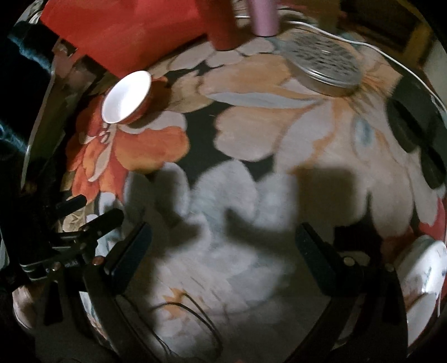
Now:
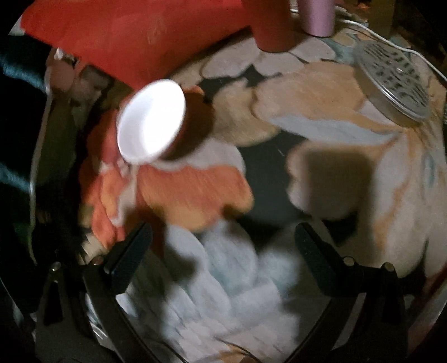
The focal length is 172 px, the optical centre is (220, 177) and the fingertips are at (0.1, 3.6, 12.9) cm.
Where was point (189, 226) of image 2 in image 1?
[144, 171]
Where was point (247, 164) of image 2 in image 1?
[188, 124]
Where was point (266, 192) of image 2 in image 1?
[199, 142]
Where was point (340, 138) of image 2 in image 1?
[261, 104]
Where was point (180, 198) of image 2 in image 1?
[140, 151]
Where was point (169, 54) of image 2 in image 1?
[146, 53]
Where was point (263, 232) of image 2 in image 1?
[195, 169]
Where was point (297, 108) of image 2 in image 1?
[229, 86]
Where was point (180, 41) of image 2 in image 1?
[154, 44]
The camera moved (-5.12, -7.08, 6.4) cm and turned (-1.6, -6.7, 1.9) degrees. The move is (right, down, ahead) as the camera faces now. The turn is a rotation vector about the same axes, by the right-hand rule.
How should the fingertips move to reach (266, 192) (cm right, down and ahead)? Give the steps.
Same point in image 1: (199, 142)
Lens distortion: small
Corrected for the turn = (199, 142) rotated by (1.6, 6.7, -1.9) degrees = (218, 138)
Disparity in y = 138 - 192 = -54 px
Pixels from centre = 138 - 177 = -39 px
Depth = (focal length · move down - pixels from centre · move ahead) / disparity = (172 · (-7.08) - (-39) · 6.4) / (-54) = (-1217.76 - (-249.6)) / (-54) = -968.16 / (-54) = 17.9 cm
Right of the camera = (x - centre x) · depth / focal length = (266 - 220) · 17.9 / 172 = 4.8 cm
Down from the camera = (y - centre y) · depth / focal length = (192 - 177) · 17.9 / 172 = 1.6 cm
Offset = (right, down, depth) - fingertips = (4.8, 1.6, 17.9) - (0.1, 3.6, 12.9) = (4.7, -2.0, 5.0) cm
Between the fingers? no
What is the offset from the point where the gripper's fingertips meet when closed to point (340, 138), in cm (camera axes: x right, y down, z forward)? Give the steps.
Same point in image 1: (261, 104)
Lens distortion: too large to triangulate
Depth ≈ 15.1 cm
Right of the camera ≈ 13.1 cm
Down from the camera ≈ -4.3 cm
Offset = (right, down, depth) - fingertips = (13.1, -4.3, 15.1) - (0.1, 3.6, 12.9) = (13.0, -7.9, 2.2) cm
Between the fingers? no
